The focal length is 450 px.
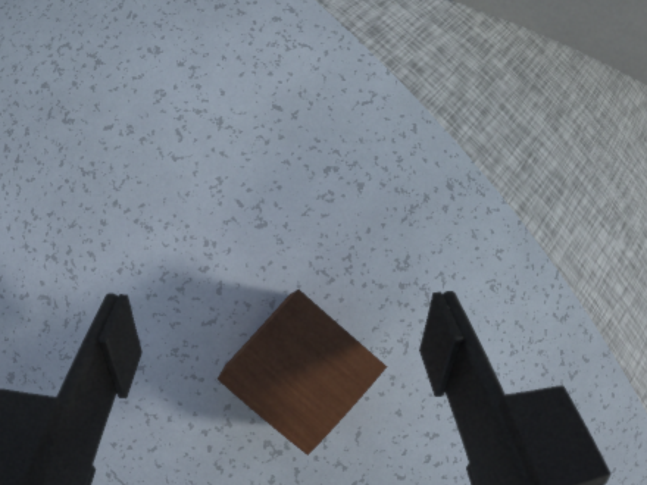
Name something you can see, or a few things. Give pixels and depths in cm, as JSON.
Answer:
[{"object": "block", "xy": [302, 372], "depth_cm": 12.8}]

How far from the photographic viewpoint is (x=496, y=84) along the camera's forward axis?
0.655 feet

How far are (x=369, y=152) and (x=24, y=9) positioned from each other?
18.7cm

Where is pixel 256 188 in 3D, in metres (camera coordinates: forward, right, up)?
(0.172, -0.026, 0.021)

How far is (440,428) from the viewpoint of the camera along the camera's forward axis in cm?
16.8

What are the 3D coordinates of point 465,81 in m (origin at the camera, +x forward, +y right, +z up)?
(0.197, 0.069, 0.075)

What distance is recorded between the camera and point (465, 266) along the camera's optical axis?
179 mm

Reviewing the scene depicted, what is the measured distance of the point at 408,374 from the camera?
169 mm

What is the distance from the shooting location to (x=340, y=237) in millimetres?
173

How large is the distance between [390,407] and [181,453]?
8.2 cm

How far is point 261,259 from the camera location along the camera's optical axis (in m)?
0.168

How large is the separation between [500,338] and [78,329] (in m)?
0.171

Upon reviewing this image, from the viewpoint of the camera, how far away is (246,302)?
0.164 m

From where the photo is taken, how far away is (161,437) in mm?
151

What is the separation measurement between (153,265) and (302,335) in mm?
68
